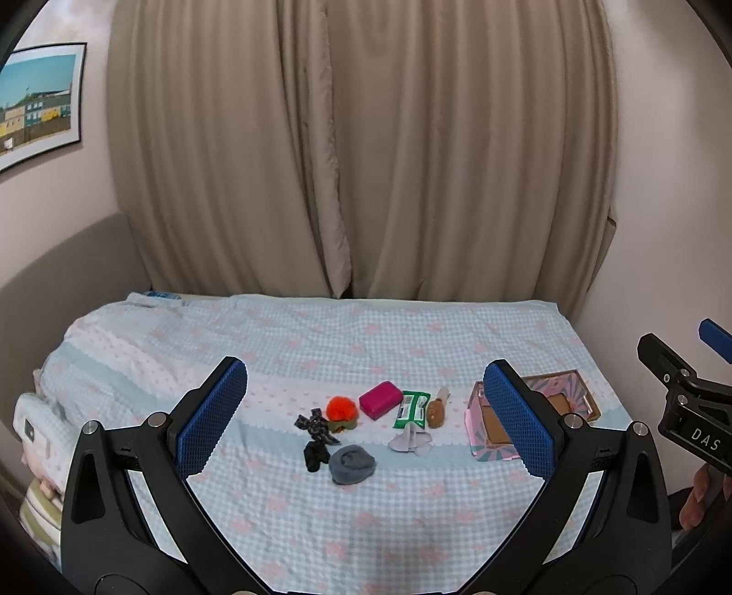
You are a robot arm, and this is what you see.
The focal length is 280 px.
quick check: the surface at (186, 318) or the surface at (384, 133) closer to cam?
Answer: surface at (384, 133)
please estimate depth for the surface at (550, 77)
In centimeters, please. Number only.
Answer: 60.9
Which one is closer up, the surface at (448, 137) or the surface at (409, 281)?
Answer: surface at (448, 137)
